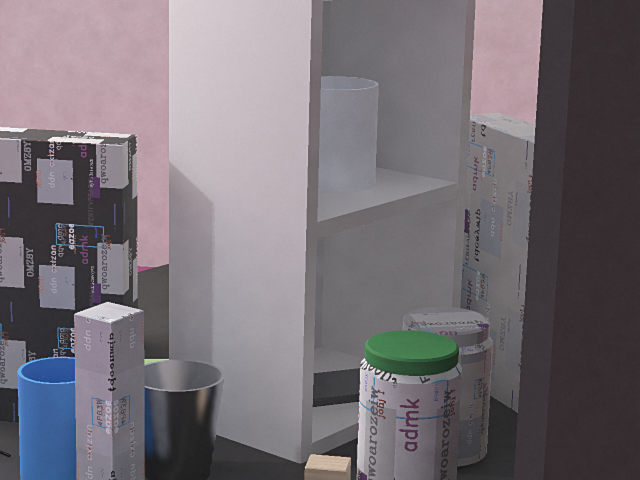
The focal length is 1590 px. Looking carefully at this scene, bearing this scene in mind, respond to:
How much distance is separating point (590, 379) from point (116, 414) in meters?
0.499

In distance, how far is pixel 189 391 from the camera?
1.375 metres

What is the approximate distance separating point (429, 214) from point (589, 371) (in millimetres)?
683

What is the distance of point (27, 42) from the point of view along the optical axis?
191.86 inches

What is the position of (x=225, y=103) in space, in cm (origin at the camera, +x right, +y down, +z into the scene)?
(-8.6, -12.4, 144.1)

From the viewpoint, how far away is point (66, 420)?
1.365 m

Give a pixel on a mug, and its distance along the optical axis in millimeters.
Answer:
[47, 419], 1362 millimeters

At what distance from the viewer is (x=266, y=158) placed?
55.99 inches

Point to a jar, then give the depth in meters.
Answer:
(409,407), 1.317 meters

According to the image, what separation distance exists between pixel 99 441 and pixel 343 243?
17.97 inches

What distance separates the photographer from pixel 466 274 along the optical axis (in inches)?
65.85

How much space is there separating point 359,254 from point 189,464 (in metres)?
0.370

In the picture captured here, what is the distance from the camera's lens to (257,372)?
1479 mm

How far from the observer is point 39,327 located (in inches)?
59.76

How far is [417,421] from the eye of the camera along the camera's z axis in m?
1.321

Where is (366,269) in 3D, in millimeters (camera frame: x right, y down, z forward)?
(49, 31, 1682)

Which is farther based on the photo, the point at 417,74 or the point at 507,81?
the point at 507,81

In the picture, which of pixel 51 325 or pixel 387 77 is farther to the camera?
pixel 387 77

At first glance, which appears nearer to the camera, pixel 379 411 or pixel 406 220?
pixel 379 411
